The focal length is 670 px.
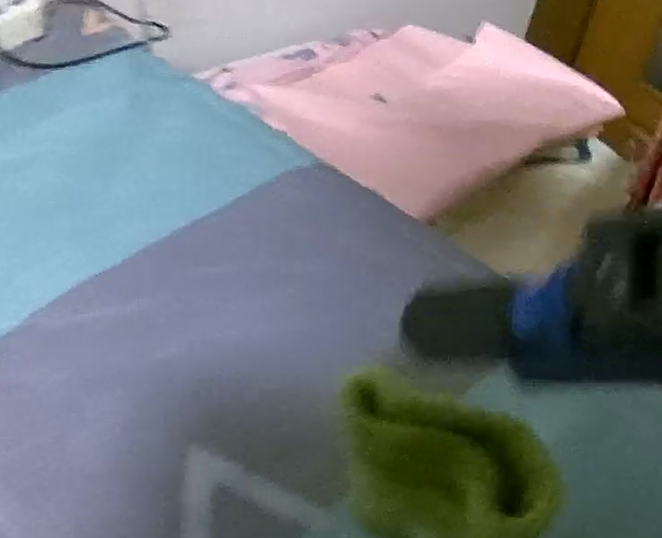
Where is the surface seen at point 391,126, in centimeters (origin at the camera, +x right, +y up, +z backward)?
(4.4, 11.4, -52.5)

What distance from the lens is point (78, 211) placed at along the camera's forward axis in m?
0.336

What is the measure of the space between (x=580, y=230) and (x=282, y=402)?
392 millimetres

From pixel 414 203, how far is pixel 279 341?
226 mm

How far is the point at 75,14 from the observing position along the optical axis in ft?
1.790

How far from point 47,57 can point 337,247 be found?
1.056 feet

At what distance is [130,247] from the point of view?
0.316 metres

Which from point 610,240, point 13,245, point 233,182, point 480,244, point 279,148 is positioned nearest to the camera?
point 610,240

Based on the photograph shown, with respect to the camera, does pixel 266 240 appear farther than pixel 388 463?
Yes

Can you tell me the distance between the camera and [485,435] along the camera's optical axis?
162 mm

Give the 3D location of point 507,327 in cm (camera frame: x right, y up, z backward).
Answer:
(3.5, -1.1, -12.9)

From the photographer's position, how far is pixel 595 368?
0.378 ft

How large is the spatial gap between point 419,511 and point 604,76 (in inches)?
52.08

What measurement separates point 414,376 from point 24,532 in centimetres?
16.2

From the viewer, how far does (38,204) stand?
339 millimetres

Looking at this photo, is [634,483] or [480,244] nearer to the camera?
[634,483]

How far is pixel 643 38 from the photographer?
1189 mm

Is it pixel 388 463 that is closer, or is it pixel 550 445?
pixel 388 463

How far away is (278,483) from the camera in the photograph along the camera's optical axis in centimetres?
22.3

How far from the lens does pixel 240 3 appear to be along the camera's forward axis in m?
0.764

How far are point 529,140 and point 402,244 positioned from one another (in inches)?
9.94

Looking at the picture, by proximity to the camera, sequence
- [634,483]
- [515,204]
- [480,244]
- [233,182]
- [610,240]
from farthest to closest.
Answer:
1. [515,204]
2. [480,244]
3. [233,182]
4. [634,483]
5. [610,240]

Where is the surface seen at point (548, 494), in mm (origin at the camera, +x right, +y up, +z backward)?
(53, -55, -151)
